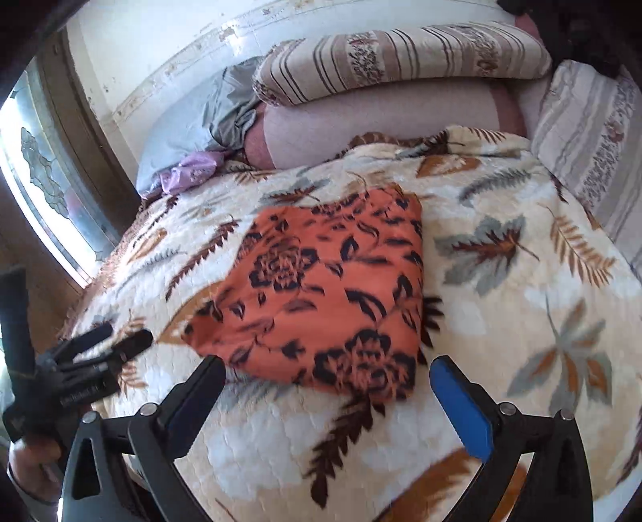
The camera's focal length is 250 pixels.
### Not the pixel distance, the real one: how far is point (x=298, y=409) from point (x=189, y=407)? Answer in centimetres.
15.3 centimeters

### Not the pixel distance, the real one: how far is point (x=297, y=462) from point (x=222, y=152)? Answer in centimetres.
76.6 centimeters

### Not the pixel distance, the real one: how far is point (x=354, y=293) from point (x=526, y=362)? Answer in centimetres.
18.7 centimeters

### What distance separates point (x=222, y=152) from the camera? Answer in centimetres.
62.3 centimeters

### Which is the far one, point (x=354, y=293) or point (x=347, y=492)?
Point (x=354, y=293)

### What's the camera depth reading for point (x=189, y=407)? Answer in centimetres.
7.2 centimeters

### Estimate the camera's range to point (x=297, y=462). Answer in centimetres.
17.1 centimeters

